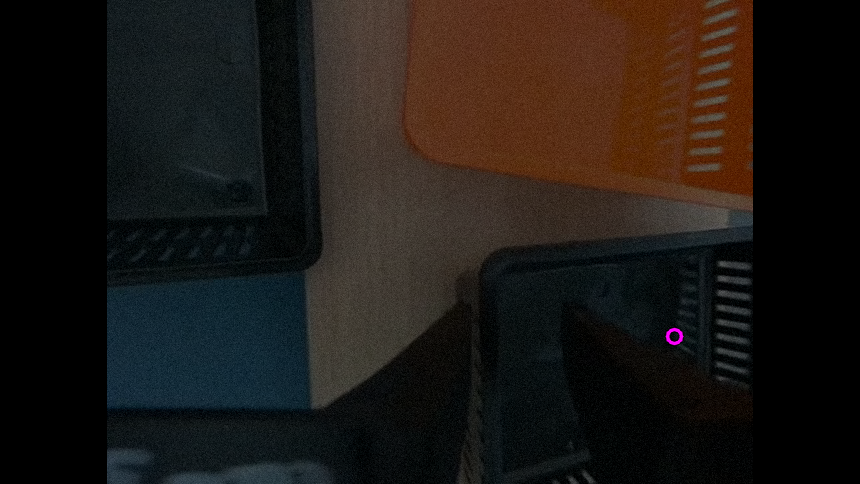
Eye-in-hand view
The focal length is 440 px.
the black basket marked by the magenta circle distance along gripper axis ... 3.2 inches
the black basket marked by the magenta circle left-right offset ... 3.3 inches to the right
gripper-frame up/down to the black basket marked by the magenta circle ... 2.3 inches down
